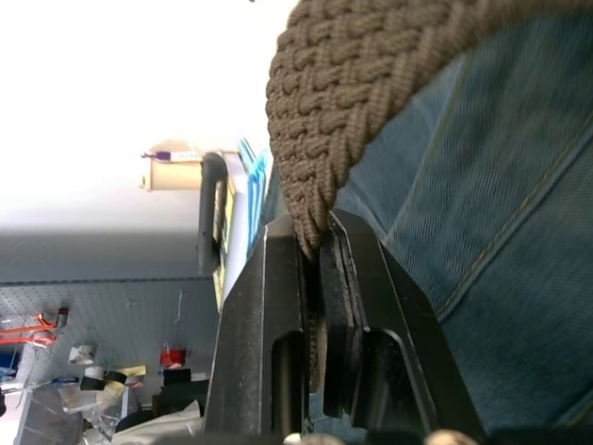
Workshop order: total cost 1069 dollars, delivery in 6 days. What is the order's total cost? The order's total cost is 1069 dollars.
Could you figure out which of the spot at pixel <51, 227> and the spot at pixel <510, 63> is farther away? the spot at pixel <51, 227>
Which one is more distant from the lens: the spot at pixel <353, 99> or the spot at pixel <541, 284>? the spot at pixel <541, 284>
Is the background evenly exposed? No, the upper left is blown out to near white while other areas are darker.
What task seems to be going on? The gripper seems to be holding or pulling a brown woven strap next to blue denim fabric.
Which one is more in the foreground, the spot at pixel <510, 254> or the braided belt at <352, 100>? the braided belt at <352, 100>
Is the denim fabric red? No, it's blue.
